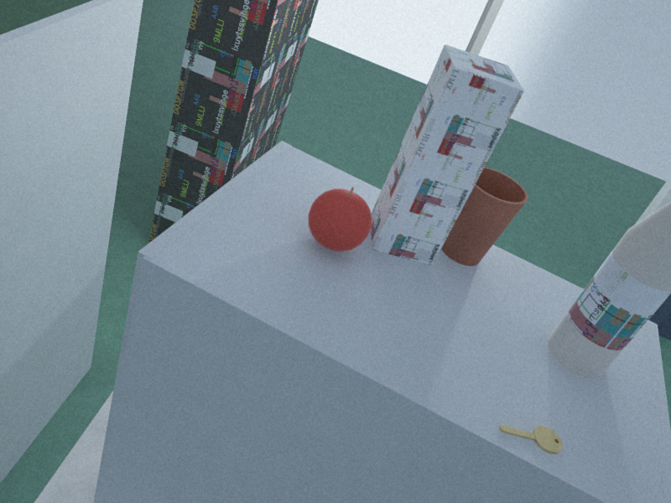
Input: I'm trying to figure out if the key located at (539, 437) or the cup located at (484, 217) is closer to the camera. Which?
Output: The key.
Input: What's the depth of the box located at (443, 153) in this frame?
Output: 23.3in.
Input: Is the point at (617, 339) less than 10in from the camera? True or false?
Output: False.
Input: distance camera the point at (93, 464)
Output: 35.1in.
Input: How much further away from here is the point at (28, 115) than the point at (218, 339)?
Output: 22.6in.
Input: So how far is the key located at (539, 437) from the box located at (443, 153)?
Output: 10.4in.
